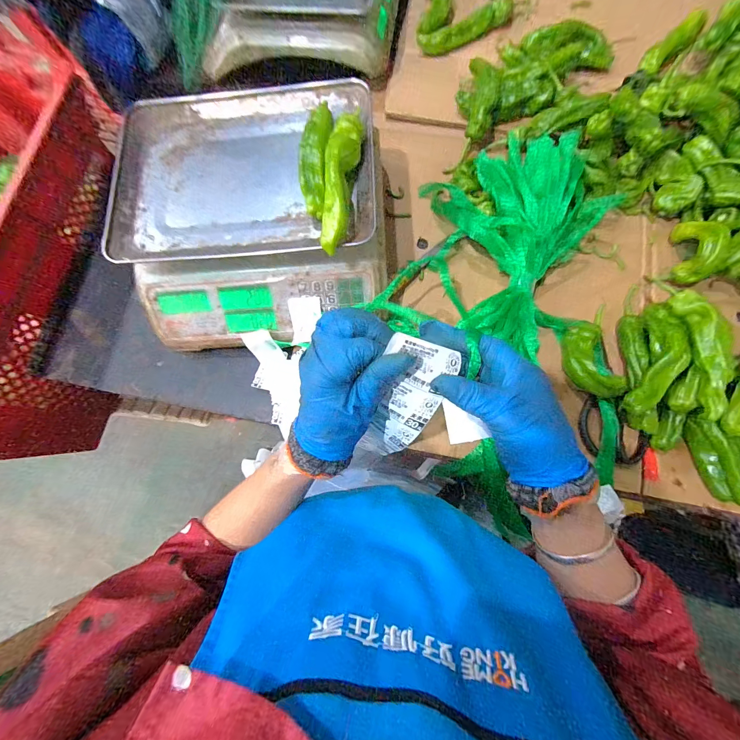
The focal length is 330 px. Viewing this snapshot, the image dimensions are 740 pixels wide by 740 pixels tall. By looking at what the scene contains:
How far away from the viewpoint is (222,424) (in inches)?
51.39

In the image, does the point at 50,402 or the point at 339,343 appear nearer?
the point at 339,343

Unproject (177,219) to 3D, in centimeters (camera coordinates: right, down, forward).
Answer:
(-24.4, -19.1, 41.4)

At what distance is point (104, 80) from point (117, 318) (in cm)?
48.7

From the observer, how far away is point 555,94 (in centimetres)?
50.6

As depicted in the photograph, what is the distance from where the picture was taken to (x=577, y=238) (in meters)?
0.434

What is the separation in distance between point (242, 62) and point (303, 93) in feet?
0.764

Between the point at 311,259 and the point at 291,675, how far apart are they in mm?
380

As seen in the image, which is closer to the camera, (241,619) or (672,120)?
(241,619)

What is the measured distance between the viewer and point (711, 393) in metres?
0.357

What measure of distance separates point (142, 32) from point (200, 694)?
903 millimetres

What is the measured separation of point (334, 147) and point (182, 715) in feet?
1.475

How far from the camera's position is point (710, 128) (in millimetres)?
447

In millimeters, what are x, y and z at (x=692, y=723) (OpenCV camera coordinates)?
(176, 193, 178)

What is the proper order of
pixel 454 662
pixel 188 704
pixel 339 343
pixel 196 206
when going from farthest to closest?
pixel 196 206, pixel 339 343, pixel 454 662, pixel 188 704

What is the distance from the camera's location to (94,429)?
2.122 ft

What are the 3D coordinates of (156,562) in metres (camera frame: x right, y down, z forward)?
(-0.165, 0.150, 0.253)

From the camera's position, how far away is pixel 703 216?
0.464m

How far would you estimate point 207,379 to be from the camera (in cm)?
49.1

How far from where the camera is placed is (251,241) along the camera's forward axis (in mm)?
394

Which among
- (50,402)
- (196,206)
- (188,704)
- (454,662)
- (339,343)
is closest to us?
(188,704)

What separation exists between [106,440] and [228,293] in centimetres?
129.8
